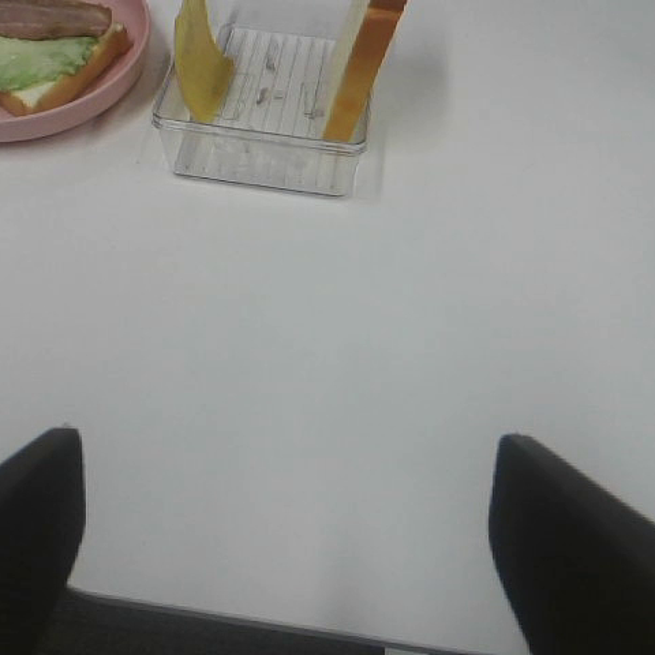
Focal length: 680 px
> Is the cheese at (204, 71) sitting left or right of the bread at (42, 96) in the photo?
right
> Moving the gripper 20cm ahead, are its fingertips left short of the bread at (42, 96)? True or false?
true
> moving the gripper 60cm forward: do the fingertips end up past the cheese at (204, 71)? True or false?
true
